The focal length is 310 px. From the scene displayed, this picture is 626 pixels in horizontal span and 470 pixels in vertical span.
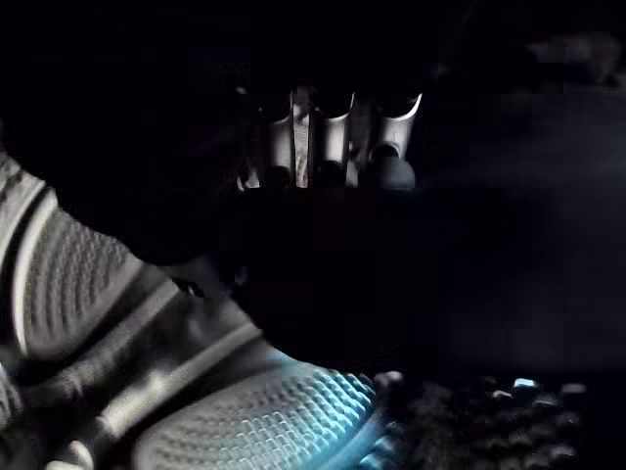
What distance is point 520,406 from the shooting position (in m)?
0.091

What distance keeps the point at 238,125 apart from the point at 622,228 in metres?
0.110

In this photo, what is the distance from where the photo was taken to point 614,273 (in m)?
0.109

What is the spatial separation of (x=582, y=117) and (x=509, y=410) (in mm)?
81

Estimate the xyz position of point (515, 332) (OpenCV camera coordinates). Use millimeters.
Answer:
(64, 24, 91)

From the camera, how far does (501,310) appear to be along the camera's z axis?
3.31 inches

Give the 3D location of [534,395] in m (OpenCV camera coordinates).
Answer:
(0.069, 0.042, 0.090)

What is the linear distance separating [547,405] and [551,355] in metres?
0.066

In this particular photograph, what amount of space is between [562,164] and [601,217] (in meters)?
0.017

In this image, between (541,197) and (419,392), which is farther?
(419,392)

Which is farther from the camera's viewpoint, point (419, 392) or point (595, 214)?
point (419, 392)

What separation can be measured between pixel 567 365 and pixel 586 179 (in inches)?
4.25

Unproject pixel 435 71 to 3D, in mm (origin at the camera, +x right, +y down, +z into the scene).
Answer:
(27, -35, 61)

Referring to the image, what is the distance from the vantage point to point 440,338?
81 mm

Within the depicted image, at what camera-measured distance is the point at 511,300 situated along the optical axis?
0.085 m

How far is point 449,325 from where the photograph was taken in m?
0.082

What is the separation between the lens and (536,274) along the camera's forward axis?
3.35 inches

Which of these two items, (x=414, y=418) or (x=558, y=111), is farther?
(x=414, y=418)

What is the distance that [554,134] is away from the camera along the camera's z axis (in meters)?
0.074

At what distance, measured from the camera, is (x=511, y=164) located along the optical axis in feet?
0.250

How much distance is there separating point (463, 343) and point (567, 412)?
3.8 centimetres
